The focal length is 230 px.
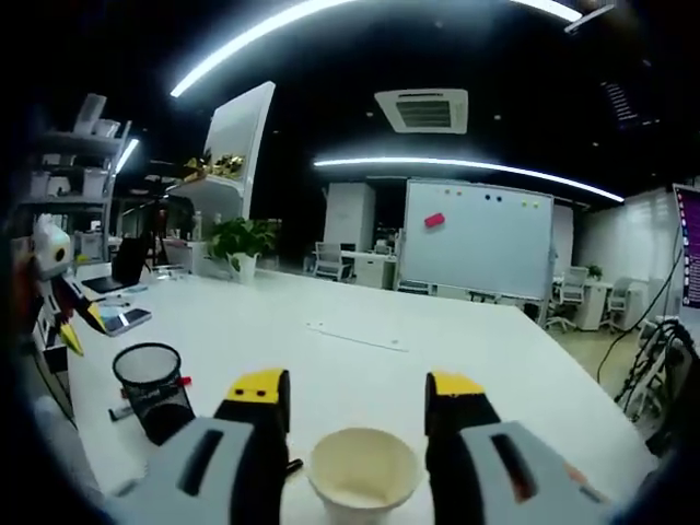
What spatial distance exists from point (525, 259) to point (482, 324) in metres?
0.658

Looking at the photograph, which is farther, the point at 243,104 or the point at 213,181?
the point at 243,104

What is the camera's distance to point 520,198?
1.033 m

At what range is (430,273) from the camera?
4.149 ft

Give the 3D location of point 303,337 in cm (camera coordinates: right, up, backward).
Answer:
(-13.3, -17.4, -50.9)

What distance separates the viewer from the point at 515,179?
12.520 ft

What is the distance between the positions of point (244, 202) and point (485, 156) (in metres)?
3.690

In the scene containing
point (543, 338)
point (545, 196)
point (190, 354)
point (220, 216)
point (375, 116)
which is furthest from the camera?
point (375, 116)

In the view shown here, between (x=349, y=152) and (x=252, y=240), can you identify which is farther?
(x=349, y=152)

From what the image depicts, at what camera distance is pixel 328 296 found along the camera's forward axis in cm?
92.1

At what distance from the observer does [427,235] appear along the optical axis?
49.85 inches

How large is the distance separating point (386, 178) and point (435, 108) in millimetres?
3655

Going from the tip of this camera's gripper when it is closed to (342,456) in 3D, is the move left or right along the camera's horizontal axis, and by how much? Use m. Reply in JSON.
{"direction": "left", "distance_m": 0.024}

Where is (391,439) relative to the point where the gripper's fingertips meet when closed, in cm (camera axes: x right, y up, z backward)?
(1.1, -7.4, -0.4)

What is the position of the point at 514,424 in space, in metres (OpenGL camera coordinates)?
(0.050, -0.052, -0.048)

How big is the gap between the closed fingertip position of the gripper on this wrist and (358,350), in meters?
0.373

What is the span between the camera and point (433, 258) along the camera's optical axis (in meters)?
1.255

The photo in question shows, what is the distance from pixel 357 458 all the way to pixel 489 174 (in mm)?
5184

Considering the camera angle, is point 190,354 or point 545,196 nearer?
point 190,354

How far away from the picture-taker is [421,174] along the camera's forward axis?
4.979 metres

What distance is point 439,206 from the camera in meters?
1.232

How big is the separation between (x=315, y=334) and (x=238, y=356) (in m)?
0.208

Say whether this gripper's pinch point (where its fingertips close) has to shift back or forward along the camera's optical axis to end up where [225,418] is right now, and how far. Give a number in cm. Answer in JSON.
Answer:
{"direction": "back", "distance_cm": 7.2}

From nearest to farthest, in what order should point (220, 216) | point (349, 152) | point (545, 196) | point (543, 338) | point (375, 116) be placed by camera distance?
point (543, 338) < point (545, 196) < point (220, 216) < point (375, 116) < point (349, 152)

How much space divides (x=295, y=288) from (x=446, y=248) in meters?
0.824

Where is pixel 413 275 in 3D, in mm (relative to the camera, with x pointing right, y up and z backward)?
(308, -69, -1304)

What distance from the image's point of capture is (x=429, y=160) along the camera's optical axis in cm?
369.5
